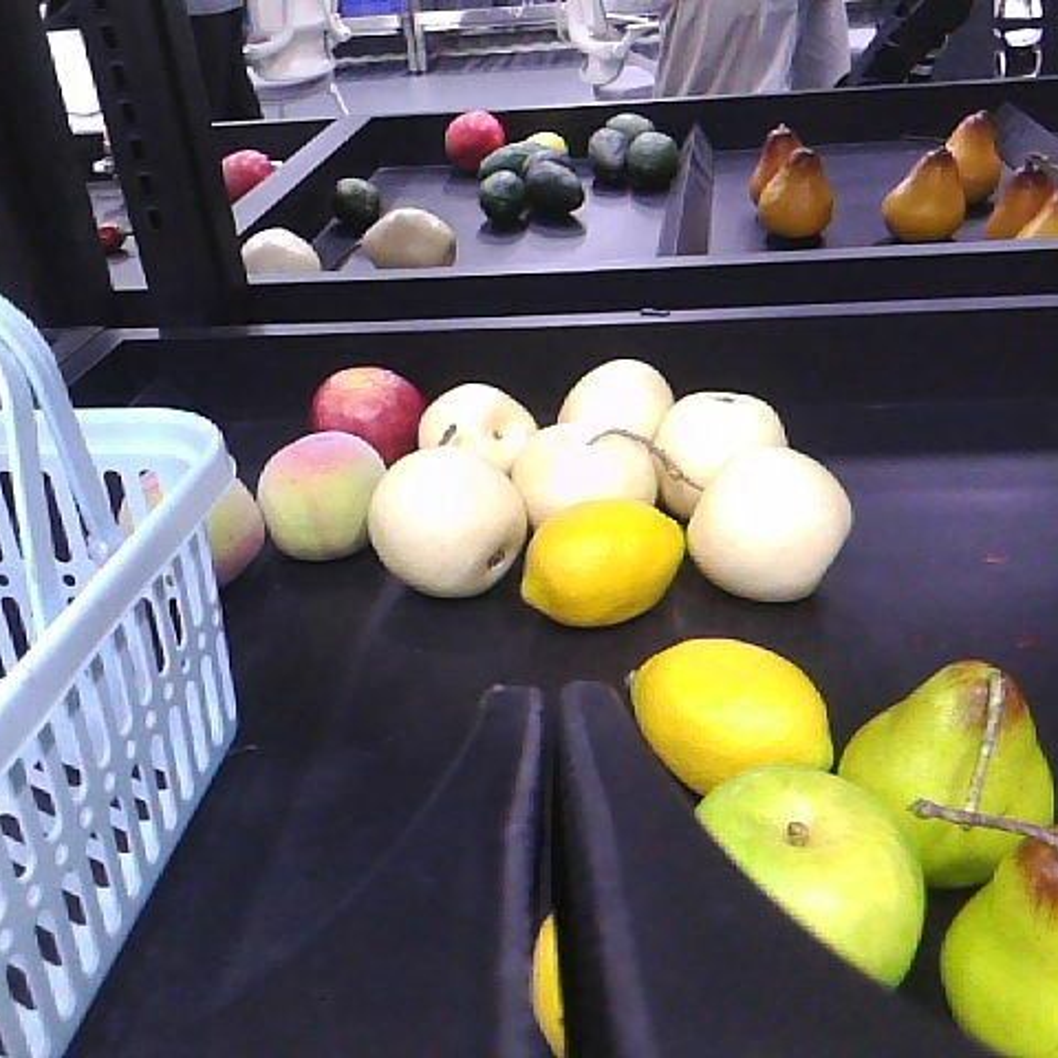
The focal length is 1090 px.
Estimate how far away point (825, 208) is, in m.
1.118
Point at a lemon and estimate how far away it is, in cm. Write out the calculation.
Position in the image: (602, 556)
Opposite edges: (525, 563), (679, 563)
Size in the image = 679 - 525 = 154 px
Physical size ≈ 8.1 cm
Distance from the camera = focal length * physical size / size in the image = 1090 * 8.1 / 154 = 57.3 cm
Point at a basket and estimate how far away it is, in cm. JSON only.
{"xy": [40, 688], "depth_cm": 32.2}
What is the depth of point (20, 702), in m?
0.312
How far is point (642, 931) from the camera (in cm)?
7.2
